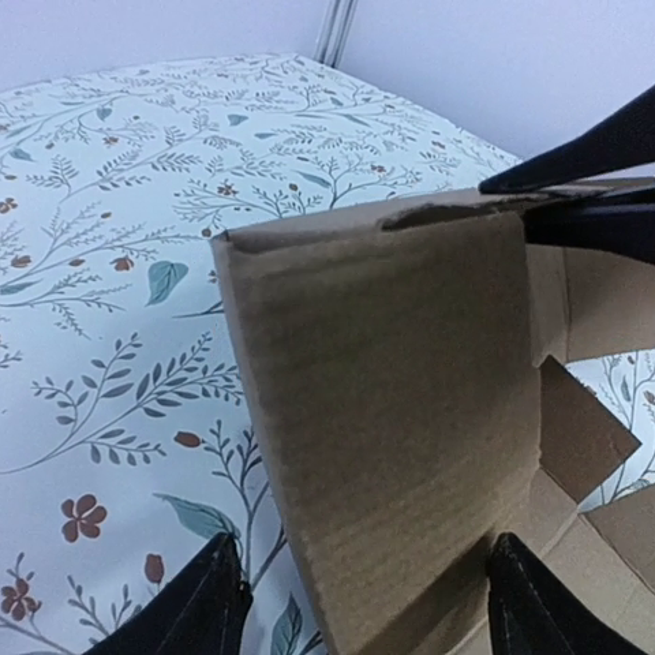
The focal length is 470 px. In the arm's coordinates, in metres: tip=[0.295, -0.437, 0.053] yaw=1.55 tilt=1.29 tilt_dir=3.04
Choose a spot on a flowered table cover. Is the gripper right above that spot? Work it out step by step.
Flowered table cover: at (93, 442)
Spot straight below the gripper: (365, 560)
Error right in the picture ≈ -0.087 m
Error up in the picture ≈ 0.042 m
Picture right, in the arm's axes = (cos(yaw), sin(yaw)) = (cos(1.55), sin(1.55)) = (0.021, 1.000)
Picture up, in the arm's axes = (-sin(yaw), cos(yaw)) = (-1.000, 0.021)
Move = error right * picture right + error up * picture up = -0.087 * (0.021, 1.000) + 0.042 * (-1.000, 0.021) = (-0.044, -0.086) m
Goal = tip + move = (0.295, -0.437) + (-0.044, -0.086) = (0.251, -0.523) m
Length of the move = sqrt((-0.044)^2 + (-0.086)^2) = 0.097 m
Lined up (within 0.02 m)? 0.097 >= 0.02, so no
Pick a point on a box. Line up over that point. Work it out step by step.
Box: at (393, 326)
Spot straight below the gripper: (365, 560)
Error right in the picture ≈ -0.012 m, after correcting for the viewing angle (in raw pixels, the point is right of the landing spot)
Error up in the picture ≈ 0.015 m
Picture right, in the arm's axes = (cos(yaw), sin(yaw)) = (cos(1.55), sin(1.55)) = (0.021, 1.000)
Picture up, in the arm's axes = (-sin(yaw), cos(yaw)) = (-1.000, 0.021)
Move = error right * picture right + error up * picture up = -0.012 * (0.021, 1.000) + 0.015 * (-1.000, 0.021) = (-0.015, -0.012) m
Goal = tip + move = (0.295, -0.437) + (-0.015, -0.012) = (0.280, -0.449) m
Length of the move = sqrt((-0.015)^2 + (-0.012)^2) = 0.019 m
Lined up before the move (within 0.02 m)? 0.019 < 0.02, so yes
